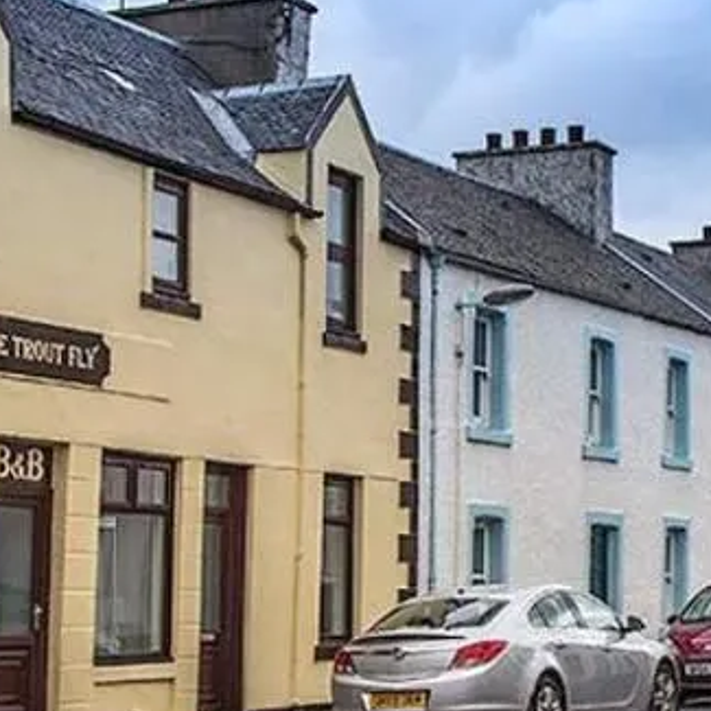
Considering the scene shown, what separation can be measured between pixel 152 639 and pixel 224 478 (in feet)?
6.65

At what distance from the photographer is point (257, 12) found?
2552 cm

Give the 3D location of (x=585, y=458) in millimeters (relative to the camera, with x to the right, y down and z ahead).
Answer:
(3297, 1476, 28556)

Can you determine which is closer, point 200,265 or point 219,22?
point 200,265

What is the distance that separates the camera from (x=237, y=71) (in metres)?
25.2

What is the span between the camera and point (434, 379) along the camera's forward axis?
81.3ft

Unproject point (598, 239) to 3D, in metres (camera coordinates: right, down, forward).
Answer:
(4.09, -1.95, 33.49)

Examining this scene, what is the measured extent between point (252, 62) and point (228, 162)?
3.77 meters

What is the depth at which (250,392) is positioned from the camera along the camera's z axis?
21403 millimetres

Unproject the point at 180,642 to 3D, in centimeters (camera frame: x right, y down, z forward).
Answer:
(-177, 289, 2025)

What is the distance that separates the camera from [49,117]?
60.8 feet

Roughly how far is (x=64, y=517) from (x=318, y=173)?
19.1 feet

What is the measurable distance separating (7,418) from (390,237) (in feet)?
23.5

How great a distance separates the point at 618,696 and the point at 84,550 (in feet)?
17.4

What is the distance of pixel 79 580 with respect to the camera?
18.7 meters

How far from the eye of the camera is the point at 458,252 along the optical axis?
25278 mm

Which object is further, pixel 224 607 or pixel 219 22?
pixel 219 22

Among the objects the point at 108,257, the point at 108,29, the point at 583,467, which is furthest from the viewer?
the point at 583,467

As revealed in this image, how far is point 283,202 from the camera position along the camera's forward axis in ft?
72.0

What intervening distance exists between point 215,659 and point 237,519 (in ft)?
4.88

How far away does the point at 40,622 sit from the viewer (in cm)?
1852

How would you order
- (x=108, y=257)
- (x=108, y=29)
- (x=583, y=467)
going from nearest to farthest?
(x=108, y=257), (x=108, y=29), (x=583, y=467)

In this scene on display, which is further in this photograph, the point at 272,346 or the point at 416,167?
the point at 416,167
